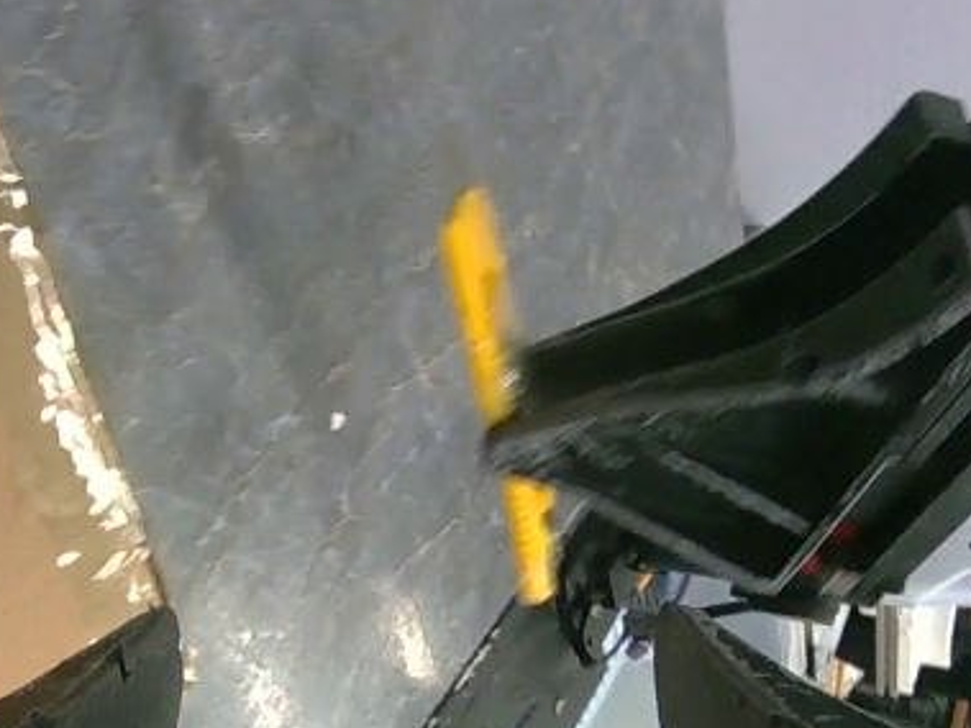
**fingertips—the yellow cutter distance?
A) 28.5 cm B) 17.1 cm C) 10.3 cm**
C) 10.3 cm

